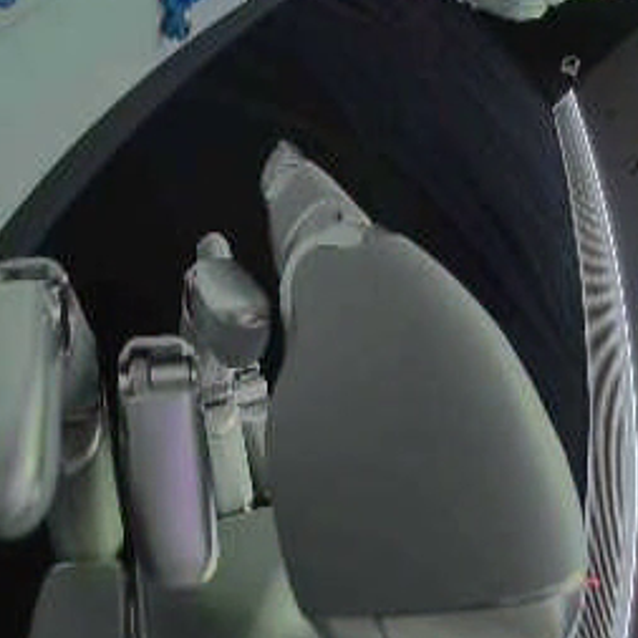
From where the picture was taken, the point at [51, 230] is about 0.24 meters away.
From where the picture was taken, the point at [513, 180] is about 1.35 meters away.
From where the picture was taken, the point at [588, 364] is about 1.27 meters away.
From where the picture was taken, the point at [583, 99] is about 1.99 meters away.
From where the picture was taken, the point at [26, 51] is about 0.12 meters away.
